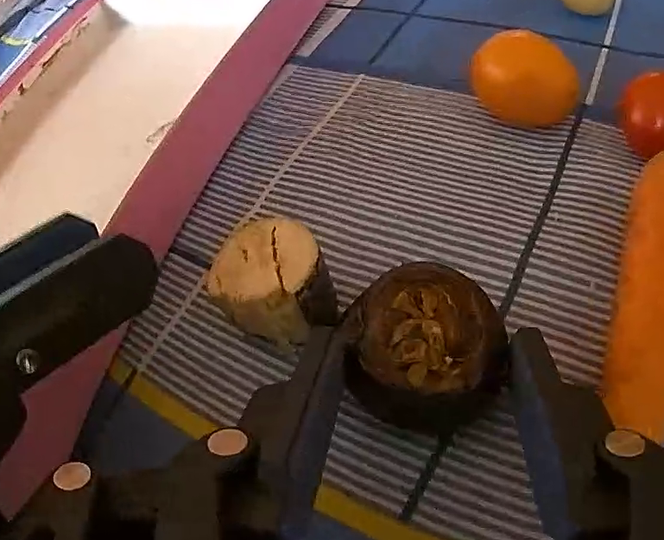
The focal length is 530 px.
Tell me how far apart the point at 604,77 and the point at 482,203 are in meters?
0.082

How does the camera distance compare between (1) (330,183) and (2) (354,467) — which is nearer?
(2) (354,467)

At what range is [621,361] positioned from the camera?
0.353ft

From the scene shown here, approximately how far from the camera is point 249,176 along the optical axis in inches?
7.79

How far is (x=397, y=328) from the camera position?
11.9 centimetres

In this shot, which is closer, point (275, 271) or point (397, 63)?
point (275, 271)

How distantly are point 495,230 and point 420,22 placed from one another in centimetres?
13.0

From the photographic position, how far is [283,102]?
22.0 cm

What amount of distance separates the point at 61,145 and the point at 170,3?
0.392ft

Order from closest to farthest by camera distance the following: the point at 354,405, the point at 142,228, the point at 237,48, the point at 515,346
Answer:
the point at 515,346
the point at 354,405
the point at 142,228
the point at 237,48

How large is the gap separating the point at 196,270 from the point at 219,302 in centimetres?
3.8

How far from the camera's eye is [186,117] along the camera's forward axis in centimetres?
18.7

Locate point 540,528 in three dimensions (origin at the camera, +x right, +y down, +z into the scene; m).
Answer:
(0.044, 0.061, 0.105)

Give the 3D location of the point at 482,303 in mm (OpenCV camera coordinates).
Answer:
(34, 8, 118)

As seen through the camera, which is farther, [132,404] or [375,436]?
[132,404]

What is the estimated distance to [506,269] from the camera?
14.6cm

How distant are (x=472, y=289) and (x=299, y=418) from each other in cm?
5.3

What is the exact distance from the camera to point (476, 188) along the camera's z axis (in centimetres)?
16.7

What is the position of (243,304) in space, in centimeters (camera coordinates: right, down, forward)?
(-2.4, 0.9, 14.0)

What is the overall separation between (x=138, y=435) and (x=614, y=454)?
13.1 centimetres

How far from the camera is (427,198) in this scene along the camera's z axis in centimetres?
17.0

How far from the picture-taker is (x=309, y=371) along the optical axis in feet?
0.344

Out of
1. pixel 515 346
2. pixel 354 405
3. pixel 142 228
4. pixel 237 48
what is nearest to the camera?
pixel 515 346
